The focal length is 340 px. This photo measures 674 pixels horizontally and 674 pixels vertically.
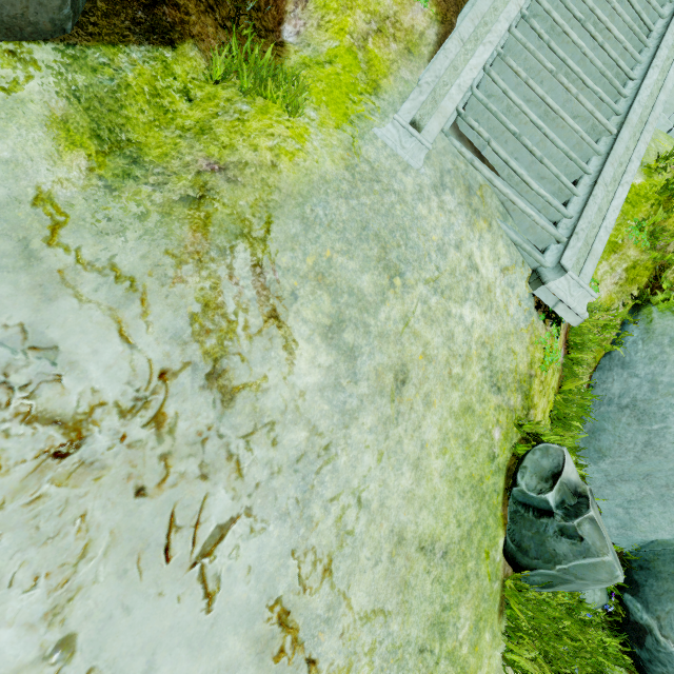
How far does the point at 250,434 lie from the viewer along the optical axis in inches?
87.9

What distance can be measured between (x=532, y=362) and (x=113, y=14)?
501 cm

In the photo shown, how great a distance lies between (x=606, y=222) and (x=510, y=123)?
1760 mm

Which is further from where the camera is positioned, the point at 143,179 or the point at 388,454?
the point at 388,454

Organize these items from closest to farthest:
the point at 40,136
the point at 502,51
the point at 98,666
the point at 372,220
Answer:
1. the point at 98,666
2. the point at 40,136
3. the point at 372,220
4. the point at 502,51

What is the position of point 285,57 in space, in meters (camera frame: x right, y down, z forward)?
(-0.45, -2.45, 2.95)

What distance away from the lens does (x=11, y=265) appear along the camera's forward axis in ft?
6.38

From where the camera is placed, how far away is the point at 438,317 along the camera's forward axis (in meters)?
3.22

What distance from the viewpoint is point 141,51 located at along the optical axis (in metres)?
2.44

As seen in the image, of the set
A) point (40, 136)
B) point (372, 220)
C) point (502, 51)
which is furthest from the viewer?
point (502, 51)

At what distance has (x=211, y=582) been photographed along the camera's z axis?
2002mm

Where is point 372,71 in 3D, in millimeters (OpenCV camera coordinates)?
(371, -2797, 3545)

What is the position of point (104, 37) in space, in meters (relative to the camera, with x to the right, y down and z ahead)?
(-1.60, -2.07, 2.33)

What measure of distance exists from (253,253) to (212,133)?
3.21 ft

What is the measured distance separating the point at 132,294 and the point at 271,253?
0.96 metres

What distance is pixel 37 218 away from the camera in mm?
2035

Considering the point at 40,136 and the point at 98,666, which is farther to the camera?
the point at 40,136

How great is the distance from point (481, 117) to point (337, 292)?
3.37m

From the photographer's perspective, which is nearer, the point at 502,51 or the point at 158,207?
the point at 158,207

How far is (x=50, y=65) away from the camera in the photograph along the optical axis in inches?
84.7

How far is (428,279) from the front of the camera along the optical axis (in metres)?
3.22

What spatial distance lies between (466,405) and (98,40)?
13.5 ft

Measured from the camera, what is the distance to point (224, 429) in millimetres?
2174
